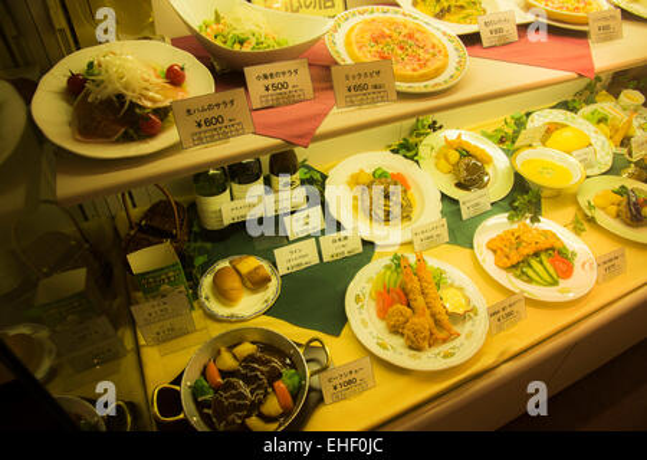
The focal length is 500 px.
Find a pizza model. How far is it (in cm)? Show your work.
Position in the image: (398, 48)
Opposite edges: (348, 30), (447, 62)
Span in pixels = √((447 − 348)² + (62 − 30)²) = 104 px
True span ≈ 16.5 cm
Distance = focal length × true span / span in pixels = 500 × 16.5 / 104 = 79.3 cm
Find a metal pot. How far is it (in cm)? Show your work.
Position in the image: (232, 341)
Opposite edges: (153, 397), (325, 345)
Span in pixels = √((325 − 153)² + (397 − 345)²) = 180 px
True span ≈ 29.5 cm
Distance = focal length × true span / span in pixels = 500 × 29.5 / 180 = 81.9 cm
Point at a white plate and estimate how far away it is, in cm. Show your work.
Position in the image: (62, 102)
Opposite edges: (35, 120), (207, 71)
Span in pixels = √((207 − 35)² + (120 − 71)²) = 179 px
True span ≈ 22.4 cm
Distance = focal length × true span / span in pixels = 500 × 22.4 / 179 = 62.6 cm
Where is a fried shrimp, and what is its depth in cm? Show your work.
Position in the image: (417, 304)
Opposite edges: (401, 258), (432, 344)
Span in pixels = √((432 − 401)² + (344 − 258)²) = 91 px
True span ≈ 17.1 cm
Distance = focal length × true span / span in pixels = 500 × 17.1 / 91 = 94.0 cm
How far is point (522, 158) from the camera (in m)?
1.20
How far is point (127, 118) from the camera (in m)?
0.62
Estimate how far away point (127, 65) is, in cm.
61.7
